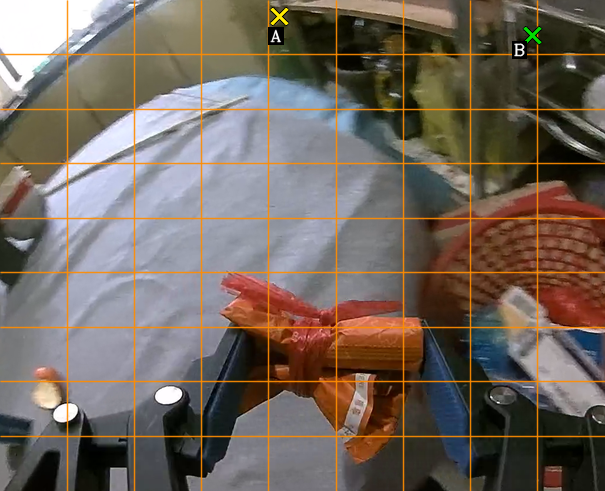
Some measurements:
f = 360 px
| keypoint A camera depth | 139.3cm |
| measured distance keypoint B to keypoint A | 113.5cm |
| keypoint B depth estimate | 63.6cm |
